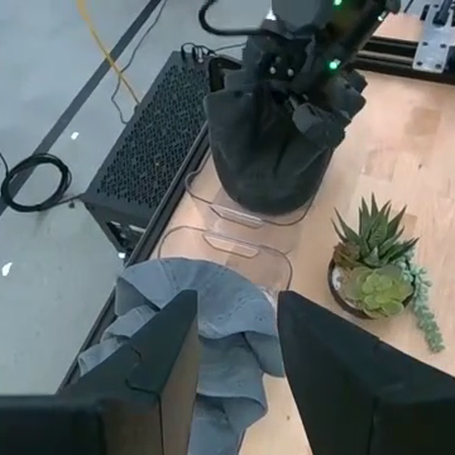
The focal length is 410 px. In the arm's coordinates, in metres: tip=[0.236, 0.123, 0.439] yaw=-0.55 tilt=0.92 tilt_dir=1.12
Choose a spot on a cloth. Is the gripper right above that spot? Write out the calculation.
Cloth: pixel (239, 341)
Going straight down, the gripper lands at: (253, 448)
Error right in the image ≈ -0.006 m
Error up in the image ≈ 0.079 m
Image right, in the arm's axes = (cos(yaw), sin(yaw)) = (cos(-0.55), sin(-0.55)) = (0.853, -0.523)
Image up, in the arm's axes = (-sin(yaw), cos(yaw)) = (0.523, 0.853)
Move = error right × image right + error up × image up = -0.006 × (0.853, -0.523) + 0.079 × (0.523, 0.853) = (0.036, 0.071) m
Target = tip + move = (0.236, 0.123) + (0.036, 0.071) = (0.272, 0.194) m
Distance to move = √(0.036² + 0.071²) = 0.080 m
Lined up (within 0.02 m)? 0.080 ≥ 0.02, so no
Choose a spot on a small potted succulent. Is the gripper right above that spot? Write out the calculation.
Small potted succulent: pixel (381, 285)
Going straight down, the gripper lands at: (253, 448)
Error right in the image ≈ 0.160 m
Error up in the image ≈ 0.162 m
Image right, in the arm's axes = (cos(yaw), sin(yaw)) = (cos(-0.55), sin(-0.55)) = (0.853, -0.523)
Image up, in the arm's axes = (-sin(yaw), cos(yaw)) = (0.523, 0.853)
Move = error right × image right + error up × image up = 0.160 × (0.853, -0.523) + 0.162 × (0.523, 0.853) = (0.221, 0.055) m
Target = tip + move = (0.236, 0.123) + (0.221, 0.055) = (0.457, 0.178) m
Distance to move = √(0.221² + 0.055²) = 0.228 m
Lined up (within 0.02 m)? 0.228 ≥ 0.02, so no
